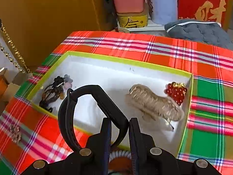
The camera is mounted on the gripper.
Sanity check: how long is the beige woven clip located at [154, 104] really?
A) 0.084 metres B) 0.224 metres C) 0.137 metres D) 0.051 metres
A
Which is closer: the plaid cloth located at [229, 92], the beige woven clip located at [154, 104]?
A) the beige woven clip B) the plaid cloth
A
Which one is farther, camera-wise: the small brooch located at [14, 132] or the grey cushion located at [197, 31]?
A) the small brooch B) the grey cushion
B
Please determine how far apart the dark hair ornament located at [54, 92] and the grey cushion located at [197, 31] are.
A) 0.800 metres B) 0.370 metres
A
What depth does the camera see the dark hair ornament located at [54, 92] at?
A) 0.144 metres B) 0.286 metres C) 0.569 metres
B
